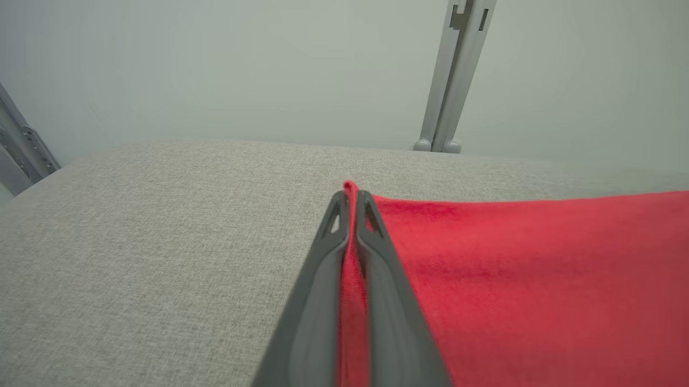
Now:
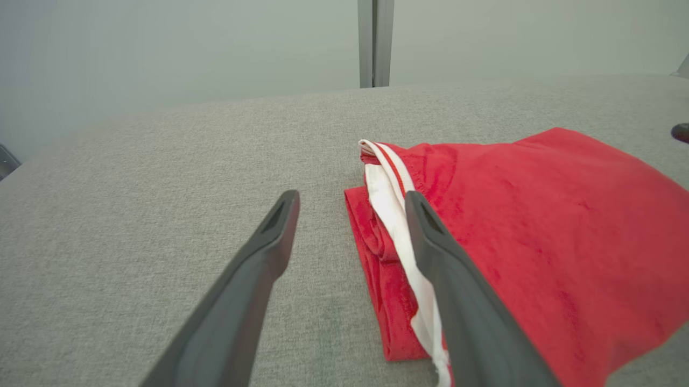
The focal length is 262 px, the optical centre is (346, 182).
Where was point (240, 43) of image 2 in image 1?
[300, 69]
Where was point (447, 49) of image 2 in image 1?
[532, 107]
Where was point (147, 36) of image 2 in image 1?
[202, 47]
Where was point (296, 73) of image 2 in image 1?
[354, 109]
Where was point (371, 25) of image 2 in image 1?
[450, 69]
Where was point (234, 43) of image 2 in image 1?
[294, 68]
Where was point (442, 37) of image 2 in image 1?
[530, 94]
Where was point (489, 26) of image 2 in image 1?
[587, 89]
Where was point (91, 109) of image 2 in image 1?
[130, 112]
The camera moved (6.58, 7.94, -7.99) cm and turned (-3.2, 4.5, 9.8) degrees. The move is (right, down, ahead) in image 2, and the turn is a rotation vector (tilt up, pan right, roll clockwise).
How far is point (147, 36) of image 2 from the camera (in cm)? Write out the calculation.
Same point in image 1: (202, 47)
Lens distortion: too large to triangulate
Depth ≈ 53.9 cm
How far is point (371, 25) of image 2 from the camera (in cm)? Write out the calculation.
Same point in image 1: (450, 69)
Lens distortion: small
Without the rotation = (450, 69) rotated by (3.2, -4.5, -9.8) degrees = (408, 40)
Shift in x = 408 − 371 = 37 px
Pixels from centre = 408 − 346 = 62 px
Depth = (focal length × move right − pixels from centre × move ahead) ÷ shift = (262 × 6.58 − 62 × (-7.99)) ÷ 37 = (1723.96 − (-495.38)) ÷ 37 = 2219.34 ÷ 37 = 60.0 cm
